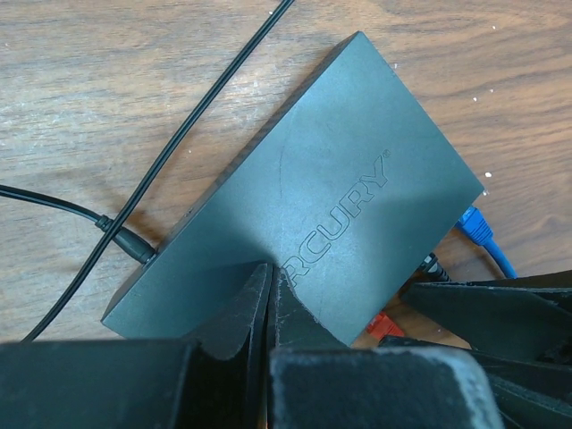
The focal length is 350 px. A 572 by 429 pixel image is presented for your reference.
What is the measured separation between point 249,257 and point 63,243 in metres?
0.08

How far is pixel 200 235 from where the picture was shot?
13.9 cm

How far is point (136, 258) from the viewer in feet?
0.47

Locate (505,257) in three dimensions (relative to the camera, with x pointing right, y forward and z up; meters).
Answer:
(0.126, 0.203, -0.024)

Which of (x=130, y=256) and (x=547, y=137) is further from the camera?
(x=547, y=137)

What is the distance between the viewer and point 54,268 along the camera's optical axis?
15.0 centimetres

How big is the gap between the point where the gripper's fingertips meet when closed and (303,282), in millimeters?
16

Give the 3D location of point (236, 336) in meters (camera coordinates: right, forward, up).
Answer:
(-0.013, 0.080, -0.027)

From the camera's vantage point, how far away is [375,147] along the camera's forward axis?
152 mm

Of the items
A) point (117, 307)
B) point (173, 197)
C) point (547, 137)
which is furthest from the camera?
point (547, 137)

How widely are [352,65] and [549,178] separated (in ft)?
0.52

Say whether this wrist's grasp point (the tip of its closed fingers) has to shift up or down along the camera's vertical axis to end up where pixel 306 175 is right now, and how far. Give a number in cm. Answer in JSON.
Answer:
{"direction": "up", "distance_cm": 4.2}

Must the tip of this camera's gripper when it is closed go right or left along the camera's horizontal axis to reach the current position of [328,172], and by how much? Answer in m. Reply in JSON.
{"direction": "right", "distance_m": 0.024}

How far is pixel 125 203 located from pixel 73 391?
13.5 centimetres

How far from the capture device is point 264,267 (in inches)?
5.69

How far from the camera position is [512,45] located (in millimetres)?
189

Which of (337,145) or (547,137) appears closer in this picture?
(337,145)

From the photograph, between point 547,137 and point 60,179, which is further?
point 547,137

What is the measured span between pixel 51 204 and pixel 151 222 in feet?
0.13

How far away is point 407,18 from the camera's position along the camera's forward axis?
17.0 cm

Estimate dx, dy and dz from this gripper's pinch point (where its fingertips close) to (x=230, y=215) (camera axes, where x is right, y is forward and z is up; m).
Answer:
(-0.017, -0.008, 0.025)

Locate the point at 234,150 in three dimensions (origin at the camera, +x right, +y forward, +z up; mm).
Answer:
(-26, 161, 31)

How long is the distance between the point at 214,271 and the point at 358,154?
7.9cm

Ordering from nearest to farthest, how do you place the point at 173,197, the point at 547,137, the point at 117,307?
the point at 117,307
the point at 173,197
the point at 547,137

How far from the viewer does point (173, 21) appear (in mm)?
144

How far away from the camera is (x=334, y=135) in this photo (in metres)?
0.15
